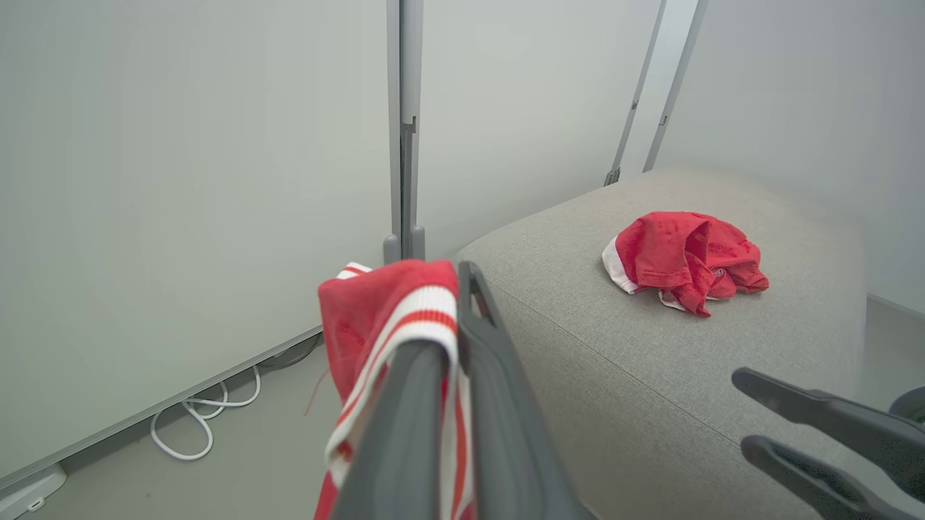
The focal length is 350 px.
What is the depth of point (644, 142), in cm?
143.1
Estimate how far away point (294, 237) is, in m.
0.662
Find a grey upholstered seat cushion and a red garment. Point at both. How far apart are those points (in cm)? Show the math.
Grey upholstered seat cushion: pixel (631, 362), depth ≈ 40.8 cm
Red garment: pixel (689, 255), depth ≈ 45.7 cm
Gap across the image ≈ 15.9 cm
Depth gap = 45.7 - 40.8 = 4.9 cm
Straight-line distance = sqrt(gap across the image^2 + depth gap^2) = sqrt(15.9^2 + 4.9^2) = 16.6 cm
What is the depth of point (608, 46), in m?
1.118
